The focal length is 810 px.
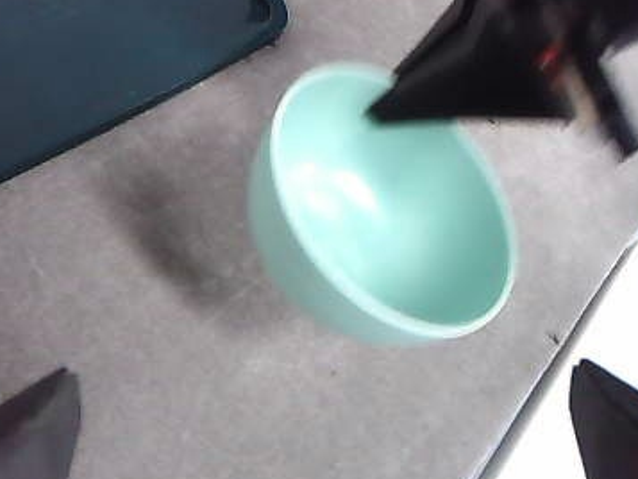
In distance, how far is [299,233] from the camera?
11.70 inches

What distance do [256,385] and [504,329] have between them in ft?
0.537

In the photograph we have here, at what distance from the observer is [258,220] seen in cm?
32.5

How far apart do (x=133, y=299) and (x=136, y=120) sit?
4.08 inches

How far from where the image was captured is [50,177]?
39.1 centimetres

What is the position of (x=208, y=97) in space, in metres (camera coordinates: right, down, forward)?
(-0.063, -0.081, 0.459)

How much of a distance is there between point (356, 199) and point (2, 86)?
0.602 feet

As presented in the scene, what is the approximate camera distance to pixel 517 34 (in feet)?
1.043

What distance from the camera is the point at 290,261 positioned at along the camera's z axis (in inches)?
12.25

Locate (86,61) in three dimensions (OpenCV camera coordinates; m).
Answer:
(-0.124, -0.095, 0.430)

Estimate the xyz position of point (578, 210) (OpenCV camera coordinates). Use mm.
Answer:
(179, -21, 560)

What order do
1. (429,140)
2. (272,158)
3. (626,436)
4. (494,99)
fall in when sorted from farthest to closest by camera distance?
(429,140) > (494,99) > (272,158) > (626,436)

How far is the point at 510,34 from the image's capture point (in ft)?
1.045

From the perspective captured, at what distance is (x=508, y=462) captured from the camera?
0.432m

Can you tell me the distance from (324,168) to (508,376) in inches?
6.56

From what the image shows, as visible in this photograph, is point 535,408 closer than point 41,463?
No

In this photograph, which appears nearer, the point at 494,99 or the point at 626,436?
the point at 626,436

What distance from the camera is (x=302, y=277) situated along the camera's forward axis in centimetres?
31.1

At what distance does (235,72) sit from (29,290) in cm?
18.6

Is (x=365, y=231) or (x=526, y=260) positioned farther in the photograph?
(x=526, y=260)

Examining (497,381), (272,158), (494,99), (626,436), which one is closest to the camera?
(626,436)

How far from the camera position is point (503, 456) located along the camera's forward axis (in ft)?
1.426

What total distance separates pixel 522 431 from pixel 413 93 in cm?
20.3
